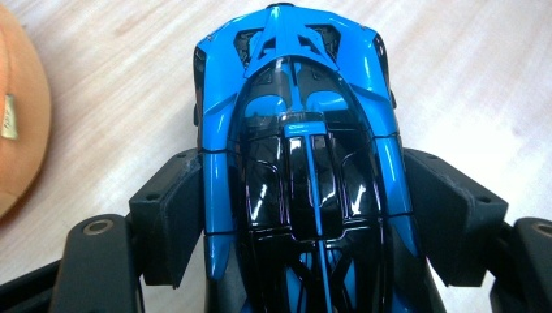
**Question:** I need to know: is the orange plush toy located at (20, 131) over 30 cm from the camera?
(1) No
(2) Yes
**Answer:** (1)

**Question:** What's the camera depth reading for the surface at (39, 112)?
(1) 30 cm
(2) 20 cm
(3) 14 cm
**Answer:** (3)

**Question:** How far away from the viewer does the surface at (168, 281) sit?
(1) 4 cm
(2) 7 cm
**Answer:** (2)

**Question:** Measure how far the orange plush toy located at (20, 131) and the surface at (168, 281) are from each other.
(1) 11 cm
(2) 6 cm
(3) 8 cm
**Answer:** (1)

